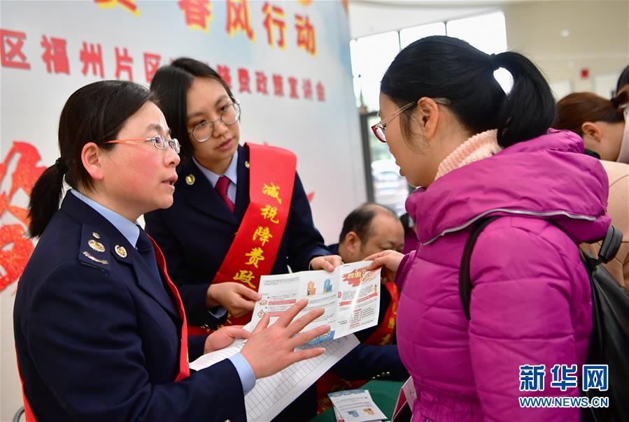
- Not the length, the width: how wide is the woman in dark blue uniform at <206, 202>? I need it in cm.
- 34.4 centimeters or so.
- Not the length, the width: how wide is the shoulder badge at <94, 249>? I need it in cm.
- 5.0 centimeters or so.
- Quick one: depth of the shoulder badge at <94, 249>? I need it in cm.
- Roughly 131.8 centimeters.
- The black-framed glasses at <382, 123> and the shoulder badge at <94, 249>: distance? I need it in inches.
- Around 19.8 inches, point to point.
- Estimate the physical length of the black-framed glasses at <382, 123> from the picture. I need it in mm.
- I make the black-framed glasses at <382, 123> about 136 millimeters.
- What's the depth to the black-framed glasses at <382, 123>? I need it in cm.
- I'd say 136.9 centimeters.
